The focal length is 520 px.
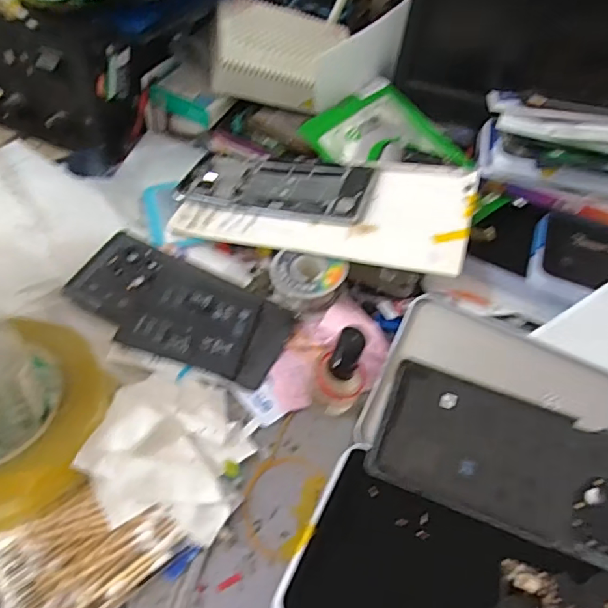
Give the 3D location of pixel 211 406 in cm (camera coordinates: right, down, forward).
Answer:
(-5.9, 6.5, 33.5)

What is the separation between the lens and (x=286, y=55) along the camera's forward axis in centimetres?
48.2

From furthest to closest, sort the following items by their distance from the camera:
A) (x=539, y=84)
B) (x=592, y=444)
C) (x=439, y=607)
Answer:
(x=539, y=84), (x=592, y=444), (x=439, y=607)

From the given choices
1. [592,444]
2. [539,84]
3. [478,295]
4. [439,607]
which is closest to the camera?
[439,607]

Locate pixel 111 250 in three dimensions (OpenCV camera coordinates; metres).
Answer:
(-0.148, -0.041, 0.396)

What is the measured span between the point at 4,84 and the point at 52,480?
39.8 cm

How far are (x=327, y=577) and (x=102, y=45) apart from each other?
41.5cm

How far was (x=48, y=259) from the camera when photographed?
0.380 meters

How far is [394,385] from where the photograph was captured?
32.1 centimetres

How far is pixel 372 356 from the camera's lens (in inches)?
14.01

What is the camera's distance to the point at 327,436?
0.334 meters

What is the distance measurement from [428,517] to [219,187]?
11.85 inches

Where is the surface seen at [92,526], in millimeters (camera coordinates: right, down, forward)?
(-109, 114, 275)

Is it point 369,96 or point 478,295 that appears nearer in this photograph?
point 478,295

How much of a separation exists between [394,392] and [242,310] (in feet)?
0.409

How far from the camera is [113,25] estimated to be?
0.397 metres

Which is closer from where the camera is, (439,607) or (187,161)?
(439,607)

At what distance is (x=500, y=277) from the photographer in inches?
15.54

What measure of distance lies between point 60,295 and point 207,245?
11.7 cm

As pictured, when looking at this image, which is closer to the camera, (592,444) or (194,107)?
(592,444)

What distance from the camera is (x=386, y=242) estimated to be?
1.261ft

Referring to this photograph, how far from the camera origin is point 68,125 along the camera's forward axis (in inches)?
18.53

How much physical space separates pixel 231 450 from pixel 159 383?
6.4 centimetres
